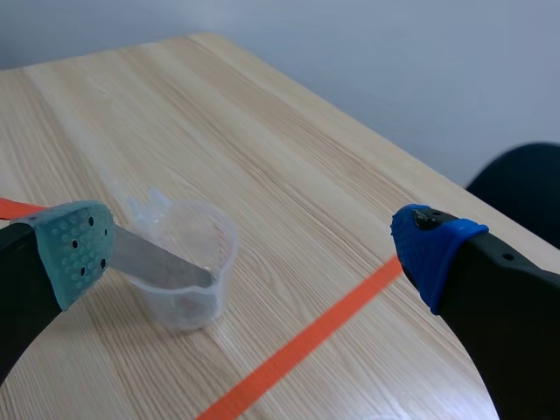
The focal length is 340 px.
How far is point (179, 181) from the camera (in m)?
0.437
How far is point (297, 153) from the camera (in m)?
0.501
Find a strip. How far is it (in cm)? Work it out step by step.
Pixel: (263, 378)
Opposite edges: (295, 336), (309, 353)
Apparent span = √((309 − 295)² + (353 − 336)²) = 22 px
Physical span ≈ 1.9 cm
Distance = focal length × physical span / apparent span = 340 × 1.9 / 22 = 29.4 cm
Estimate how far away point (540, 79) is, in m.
0.915
